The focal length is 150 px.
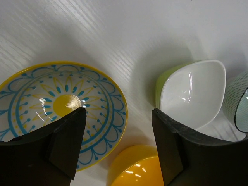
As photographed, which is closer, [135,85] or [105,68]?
[105,68]

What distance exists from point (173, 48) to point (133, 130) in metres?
0.134

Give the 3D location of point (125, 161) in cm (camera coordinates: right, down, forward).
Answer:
(0.1, 8.7, 19.9)

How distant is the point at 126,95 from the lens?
212mm

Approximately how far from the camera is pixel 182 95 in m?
0.238

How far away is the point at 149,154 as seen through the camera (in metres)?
0.200

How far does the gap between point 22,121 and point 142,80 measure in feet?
0.492

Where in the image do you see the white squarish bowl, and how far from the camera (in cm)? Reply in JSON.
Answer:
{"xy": [192, 93], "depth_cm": 23.9}

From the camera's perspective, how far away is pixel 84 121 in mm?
153

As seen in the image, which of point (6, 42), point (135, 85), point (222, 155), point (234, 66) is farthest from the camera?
point (234, 66)

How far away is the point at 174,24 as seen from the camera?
19.7 cm

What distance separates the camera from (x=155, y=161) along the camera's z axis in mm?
238

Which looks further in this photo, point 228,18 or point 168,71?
point 228,18

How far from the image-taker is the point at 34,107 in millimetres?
165

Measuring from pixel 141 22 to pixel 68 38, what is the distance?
88mm

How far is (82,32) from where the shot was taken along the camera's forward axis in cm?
16.5

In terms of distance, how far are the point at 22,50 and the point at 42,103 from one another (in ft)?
0.193

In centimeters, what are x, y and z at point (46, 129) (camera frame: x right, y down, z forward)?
(-4.8, 2.1, 9.2)
